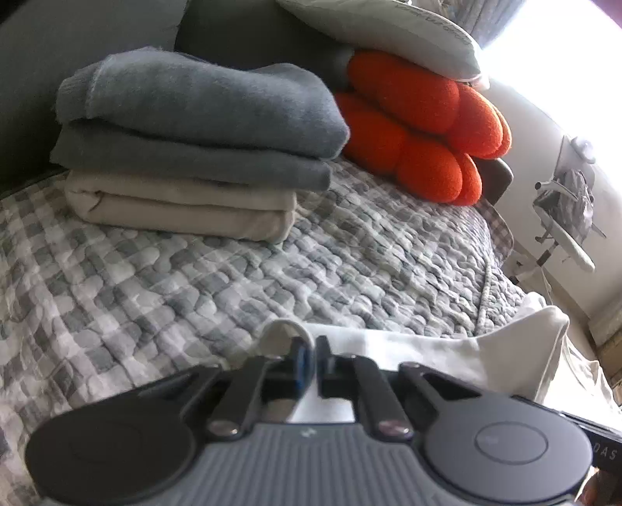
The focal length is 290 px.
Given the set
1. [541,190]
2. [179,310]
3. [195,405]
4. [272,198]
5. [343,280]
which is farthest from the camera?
[541,190]

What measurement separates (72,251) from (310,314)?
0.617 feet

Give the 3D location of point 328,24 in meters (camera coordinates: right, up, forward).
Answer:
(0.037, 0.453, 0.380)

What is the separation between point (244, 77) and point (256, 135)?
4.3 centimetres

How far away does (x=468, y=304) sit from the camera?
0.285m

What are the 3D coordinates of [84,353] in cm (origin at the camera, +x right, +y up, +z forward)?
(-12.5, -4.3, 12.3)

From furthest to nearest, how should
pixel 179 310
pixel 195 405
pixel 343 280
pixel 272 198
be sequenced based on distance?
1. pixel 343 280
2. pixel 272 198
3. pixel 179 310
4. pixel 195 405

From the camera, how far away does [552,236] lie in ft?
3.928

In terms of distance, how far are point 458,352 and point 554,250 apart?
231.9 cm

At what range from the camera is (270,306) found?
0.202 meters

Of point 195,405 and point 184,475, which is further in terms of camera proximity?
point 195,405

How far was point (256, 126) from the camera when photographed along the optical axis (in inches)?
6.59

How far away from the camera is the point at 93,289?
15.5 centimetres

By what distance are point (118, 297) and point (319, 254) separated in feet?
0.562

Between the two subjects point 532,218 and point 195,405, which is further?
point 532,218

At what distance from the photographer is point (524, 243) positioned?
181.2 cm

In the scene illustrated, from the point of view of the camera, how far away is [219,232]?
0.228 m

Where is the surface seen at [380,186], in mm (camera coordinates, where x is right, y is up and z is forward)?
(113, 138, 429)

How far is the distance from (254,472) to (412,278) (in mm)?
259

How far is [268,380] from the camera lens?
101 mm

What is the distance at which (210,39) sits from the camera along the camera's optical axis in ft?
1.063

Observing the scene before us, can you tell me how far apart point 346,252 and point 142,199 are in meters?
0.188

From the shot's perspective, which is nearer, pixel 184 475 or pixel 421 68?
pixel 184 475
